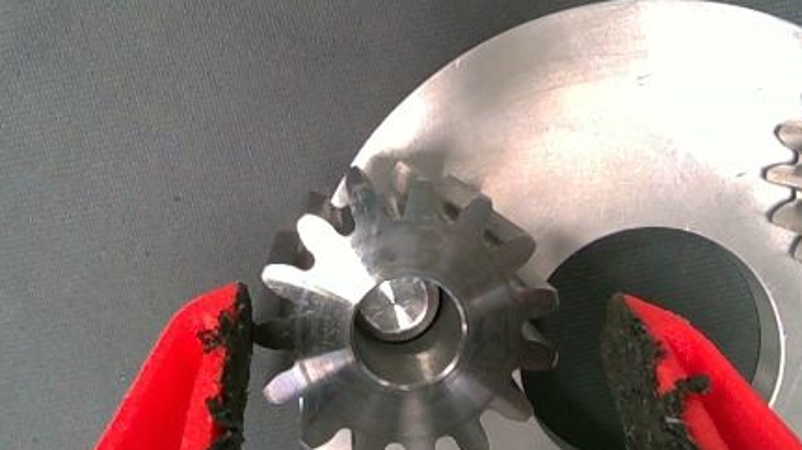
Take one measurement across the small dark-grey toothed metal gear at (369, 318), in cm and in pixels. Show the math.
Real size ≈ 3.2 cm
Edges: (282, 316), (529, 324)
Size in pixels = √((529 − 282)² + (324 − 316)²) = 247 px
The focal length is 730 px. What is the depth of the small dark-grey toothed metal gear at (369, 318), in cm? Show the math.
Distance from the camera = focal length × real size / size in pixels = 730 × 3.2 / 247 = 9.5 cm
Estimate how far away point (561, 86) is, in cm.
13.2
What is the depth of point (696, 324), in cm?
14.2
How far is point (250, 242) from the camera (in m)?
0.14
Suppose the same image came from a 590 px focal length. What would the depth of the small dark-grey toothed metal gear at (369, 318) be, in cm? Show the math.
Distance from the camera = focal length × real size / size in pixels = 590 × 3.2 / 247 = 7.6 cm
